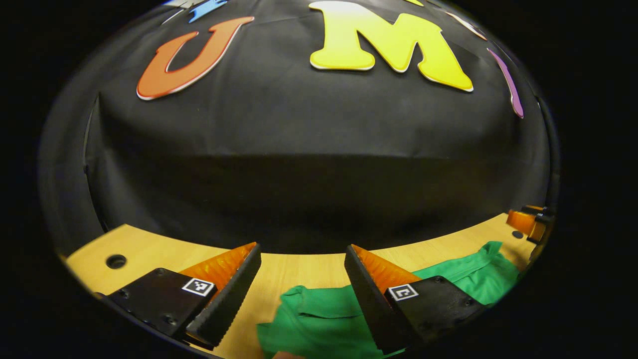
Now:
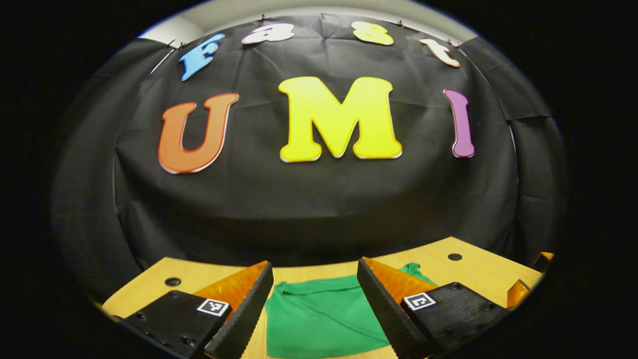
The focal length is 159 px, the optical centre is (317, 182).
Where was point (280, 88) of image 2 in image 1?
[311, 5]
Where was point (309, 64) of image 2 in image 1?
out of view
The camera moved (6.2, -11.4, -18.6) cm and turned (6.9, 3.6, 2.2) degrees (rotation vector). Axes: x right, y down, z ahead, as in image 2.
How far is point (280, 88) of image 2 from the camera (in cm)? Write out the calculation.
Match in image 1: (311, 5)
Lens distortion: too large to triangulate
Depth ≈ 33.9 cm
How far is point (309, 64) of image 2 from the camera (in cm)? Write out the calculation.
Match in image 1: out of view, so can't triangulate
Depth ≈ 33.8 cm
